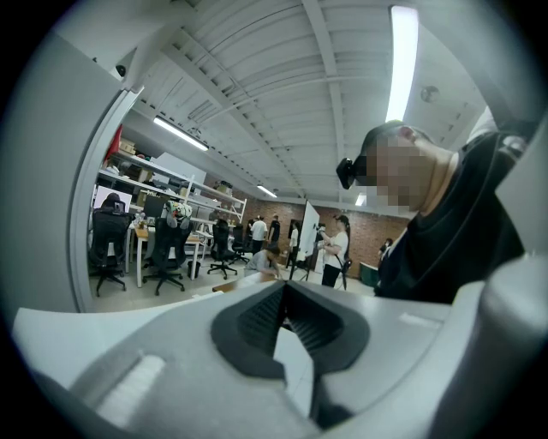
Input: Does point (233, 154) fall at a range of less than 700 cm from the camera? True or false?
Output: true
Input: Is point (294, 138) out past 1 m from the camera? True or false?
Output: true
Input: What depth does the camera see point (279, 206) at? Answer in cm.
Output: The camera is 441.1 cm from point (279, 206).
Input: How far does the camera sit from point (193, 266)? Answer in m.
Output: The depth is 1.669 m.
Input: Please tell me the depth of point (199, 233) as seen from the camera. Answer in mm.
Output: About 2217 mm from the camera.
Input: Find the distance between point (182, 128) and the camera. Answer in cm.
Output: About 183.8 cm from the camera.
